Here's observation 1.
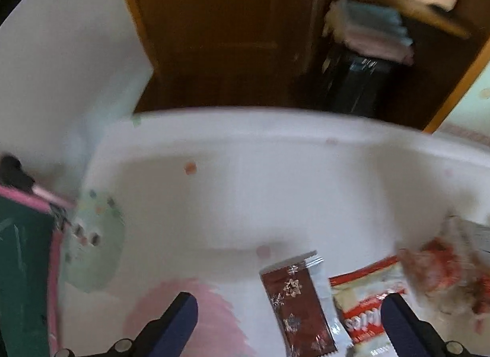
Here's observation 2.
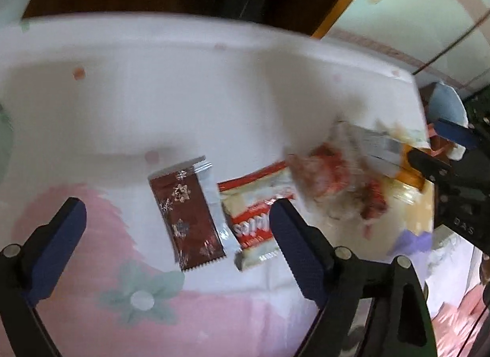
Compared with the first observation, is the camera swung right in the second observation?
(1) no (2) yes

(2)

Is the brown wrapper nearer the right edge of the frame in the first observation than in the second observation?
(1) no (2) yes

(2)

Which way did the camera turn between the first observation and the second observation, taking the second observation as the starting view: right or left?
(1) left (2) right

(1)

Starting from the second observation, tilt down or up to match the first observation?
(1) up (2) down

(1)

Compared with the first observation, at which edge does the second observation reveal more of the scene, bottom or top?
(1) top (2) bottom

(2)

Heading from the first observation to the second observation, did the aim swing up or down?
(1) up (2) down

(2)

